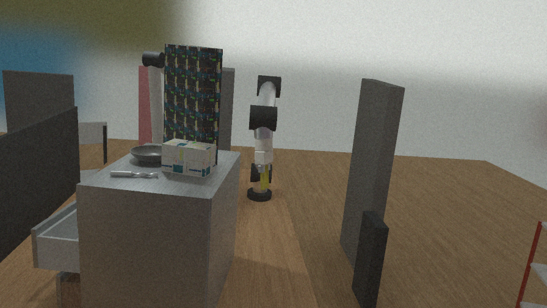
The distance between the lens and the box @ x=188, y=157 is 41.0 inches.
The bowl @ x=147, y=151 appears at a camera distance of 47.0 inches.
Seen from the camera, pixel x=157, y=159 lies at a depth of 44.0 inches.
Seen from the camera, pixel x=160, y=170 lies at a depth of 42.4 inches.
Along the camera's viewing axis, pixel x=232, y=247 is 52.7 inches out.
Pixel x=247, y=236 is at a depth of 61.5 inches.
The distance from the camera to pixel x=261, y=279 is 50.5 inches.
